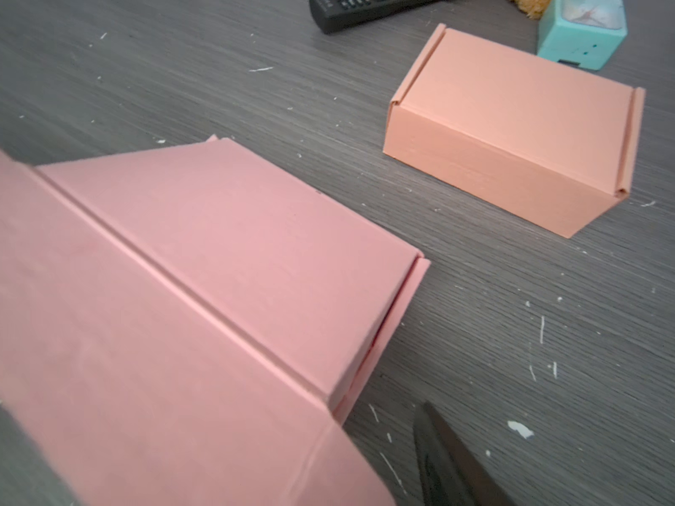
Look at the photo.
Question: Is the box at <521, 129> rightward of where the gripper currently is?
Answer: Yes

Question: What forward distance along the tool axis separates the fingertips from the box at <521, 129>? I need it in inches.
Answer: About 5.4 in

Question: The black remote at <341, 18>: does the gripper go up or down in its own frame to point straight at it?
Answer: Up

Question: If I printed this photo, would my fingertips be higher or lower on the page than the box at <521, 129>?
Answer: Lower

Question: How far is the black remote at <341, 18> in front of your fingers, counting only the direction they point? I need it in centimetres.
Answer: About 29.2 cm

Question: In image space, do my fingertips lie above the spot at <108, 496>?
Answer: Yes

